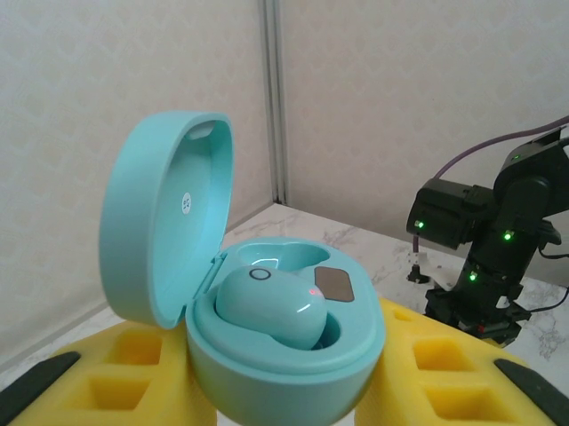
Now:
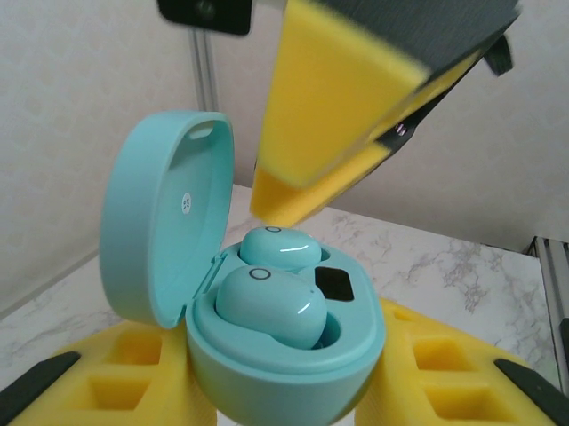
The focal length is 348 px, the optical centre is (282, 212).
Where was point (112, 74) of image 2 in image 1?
[196, 107]
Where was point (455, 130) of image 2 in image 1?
hidden
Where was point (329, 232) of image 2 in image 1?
[390, 261]
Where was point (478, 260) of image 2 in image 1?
[556, 303]
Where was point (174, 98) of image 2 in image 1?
[247, 127]
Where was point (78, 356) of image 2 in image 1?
on the gripper
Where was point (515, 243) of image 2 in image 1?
out of view
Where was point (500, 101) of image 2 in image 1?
out of view
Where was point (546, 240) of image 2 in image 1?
out of view
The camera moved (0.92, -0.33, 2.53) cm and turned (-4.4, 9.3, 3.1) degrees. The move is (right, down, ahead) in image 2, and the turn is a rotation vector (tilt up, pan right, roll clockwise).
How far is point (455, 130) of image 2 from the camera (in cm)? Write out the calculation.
Match in image 1: hidden, so can't triangulate
Depth ≈ 62.5 cm
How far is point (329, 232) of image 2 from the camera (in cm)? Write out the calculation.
Match in image 1: (390, 261)
Lens distortion: small
Corrected for the turn = (390, 261) rotated by (4.4, -9.3, -3.1) degrees = (332, 229)
Disparity in x = 332 − 329 = 3 px, too small to triangulate
Depth ≈ 67.1 cm
